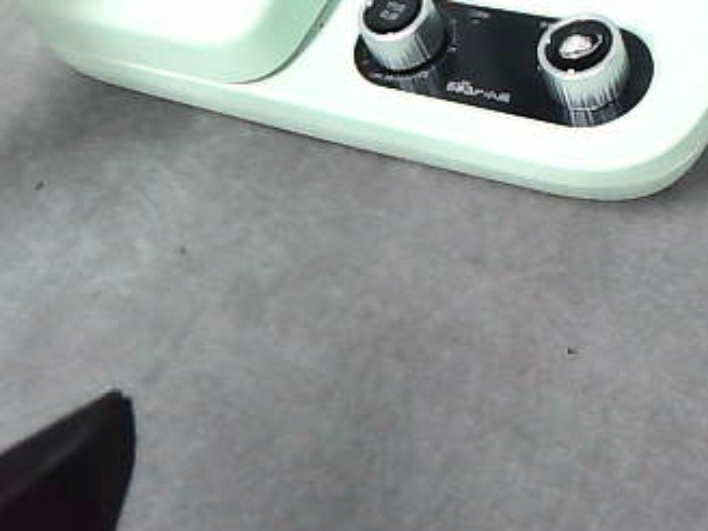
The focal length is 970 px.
the spot at (134, 307) depth from viewpoint: 0.478 m
3D distance between the spot at (134, 307) and the spot at (342, 463): 0.139 m
line length the spot at (393, 52) to the spot at (538, 5): 0.067 m
the spot at (637, 89) depth estimate: 0.365 m
the spot at (342, 463) z-depth: 0.399 m
est. distance the spot at (55, 35) to the spot at (637, 89): 0.292 m
distance from camera to the spot at (393, 52): 0.405 m
